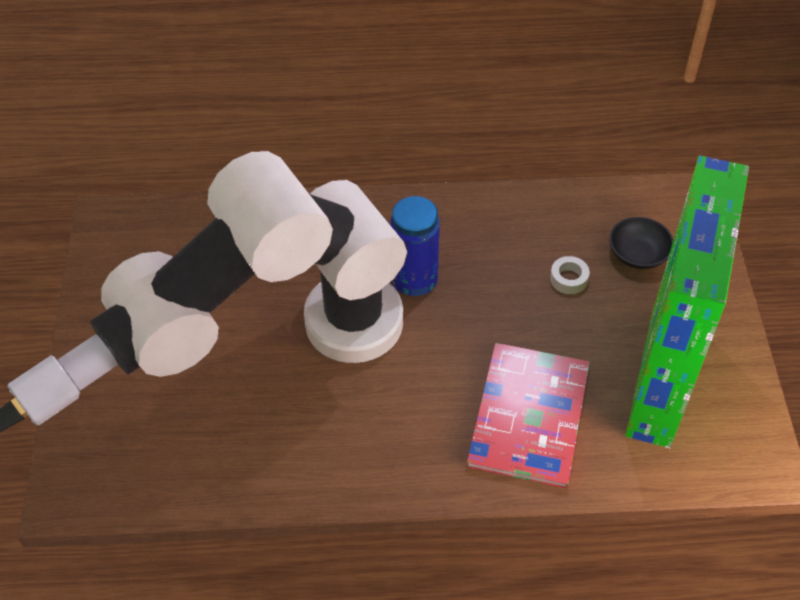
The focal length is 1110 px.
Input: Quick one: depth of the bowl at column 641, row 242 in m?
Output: 1.57 metres.
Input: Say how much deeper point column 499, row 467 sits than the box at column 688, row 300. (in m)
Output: 0.20 metres.
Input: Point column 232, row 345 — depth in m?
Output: 1.48 metres.
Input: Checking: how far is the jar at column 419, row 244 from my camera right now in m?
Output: 1.43 metres.
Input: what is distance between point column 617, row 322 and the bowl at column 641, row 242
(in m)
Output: 0.14 metres.
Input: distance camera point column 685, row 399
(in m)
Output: 1.29 metres.
